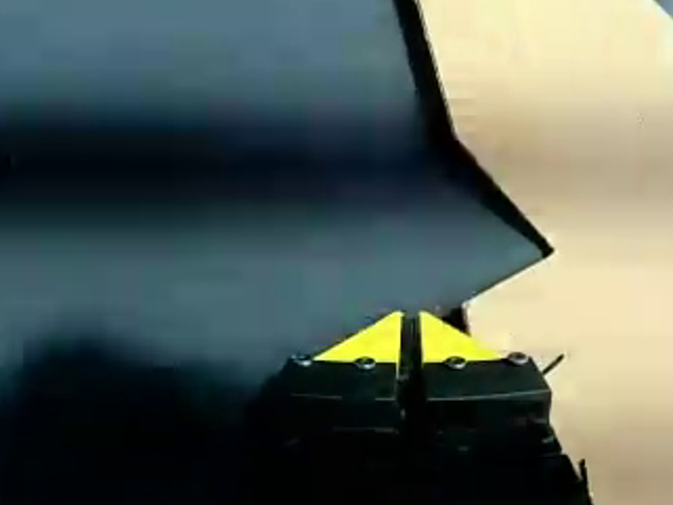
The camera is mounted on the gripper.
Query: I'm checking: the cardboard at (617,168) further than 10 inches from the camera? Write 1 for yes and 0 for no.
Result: 0
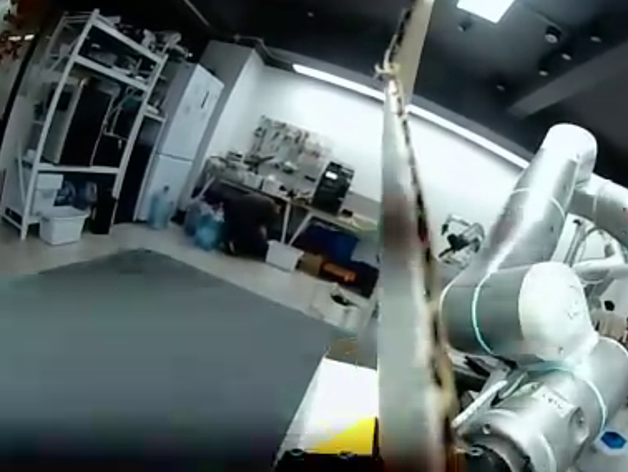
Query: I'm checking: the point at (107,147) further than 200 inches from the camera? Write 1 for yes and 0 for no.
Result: 0
